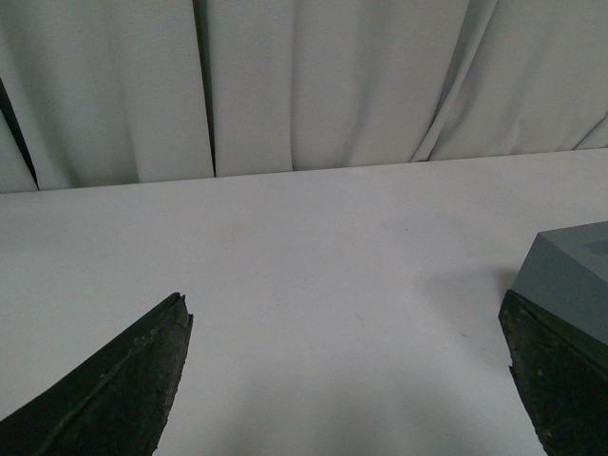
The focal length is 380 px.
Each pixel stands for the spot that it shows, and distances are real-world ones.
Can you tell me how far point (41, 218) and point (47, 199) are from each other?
41 millimetres

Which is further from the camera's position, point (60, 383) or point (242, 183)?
point (242, 183)

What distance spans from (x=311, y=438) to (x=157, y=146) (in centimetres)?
38.4

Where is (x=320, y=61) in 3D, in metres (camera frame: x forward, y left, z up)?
(0.450, -0.020, 0.205)

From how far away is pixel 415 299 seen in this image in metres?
0.35

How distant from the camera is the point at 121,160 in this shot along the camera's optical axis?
1.636 feet

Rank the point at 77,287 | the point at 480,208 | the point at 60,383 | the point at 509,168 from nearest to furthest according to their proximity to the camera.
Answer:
the point at 60,383 < the point at 77,287 < the point at 480,208 < the point at 509,168

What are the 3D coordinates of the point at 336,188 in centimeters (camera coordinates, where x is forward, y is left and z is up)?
(52.0, -4.5, 6.1)

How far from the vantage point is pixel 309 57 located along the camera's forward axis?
44.4 centimetres

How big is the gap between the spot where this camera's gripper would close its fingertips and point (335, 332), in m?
0.23

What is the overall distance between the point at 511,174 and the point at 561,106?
12.2cm

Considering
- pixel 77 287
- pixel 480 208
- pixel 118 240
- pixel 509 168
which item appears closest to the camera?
pixel 77 287

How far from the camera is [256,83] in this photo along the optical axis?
0.44 m

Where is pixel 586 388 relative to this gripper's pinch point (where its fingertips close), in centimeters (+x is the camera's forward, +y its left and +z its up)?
(-3.1, -4.5, -0.8)

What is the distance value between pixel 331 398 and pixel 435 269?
0.18 metres

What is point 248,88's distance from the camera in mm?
445

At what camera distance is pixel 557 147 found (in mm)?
622

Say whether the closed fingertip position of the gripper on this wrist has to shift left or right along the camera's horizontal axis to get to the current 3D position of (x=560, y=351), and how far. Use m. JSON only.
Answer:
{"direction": "right", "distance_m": 0.043}

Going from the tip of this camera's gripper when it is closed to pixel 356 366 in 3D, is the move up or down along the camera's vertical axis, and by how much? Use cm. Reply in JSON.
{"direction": "down", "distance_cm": 8.0}

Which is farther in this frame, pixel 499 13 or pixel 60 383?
pixel 499 13

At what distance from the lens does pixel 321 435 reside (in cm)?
24.7

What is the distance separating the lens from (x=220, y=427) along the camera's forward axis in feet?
0.82

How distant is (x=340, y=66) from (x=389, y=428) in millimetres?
393

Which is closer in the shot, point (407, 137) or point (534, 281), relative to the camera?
point (534, 281)

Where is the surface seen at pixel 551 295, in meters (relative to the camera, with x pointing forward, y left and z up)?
(0.286, -0.189, -0.048)

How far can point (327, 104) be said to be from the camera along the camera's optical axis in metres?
0.49

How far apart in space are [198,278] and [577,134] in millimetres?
632
